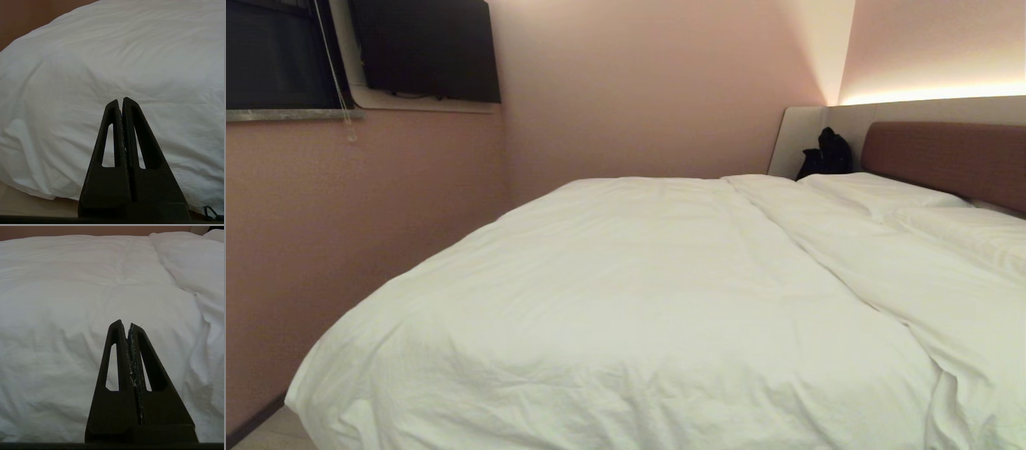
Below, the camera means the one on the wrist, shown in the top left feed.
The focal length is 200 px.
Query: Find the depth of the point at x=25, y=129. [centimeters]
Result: Close to 56.1cm.
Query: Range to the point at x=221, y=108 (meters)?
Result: About 0.474m.
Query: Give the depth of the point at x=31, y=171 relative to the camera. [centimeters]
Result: Its depth is about 56.9cm.
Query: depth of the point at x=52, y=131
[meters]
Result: Depth: 0.524m.
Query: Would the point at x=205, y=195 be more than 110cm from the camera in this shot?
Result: Nope
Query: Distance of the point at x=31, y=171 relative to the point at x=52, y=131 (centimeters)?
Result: It's about 14.8cm.
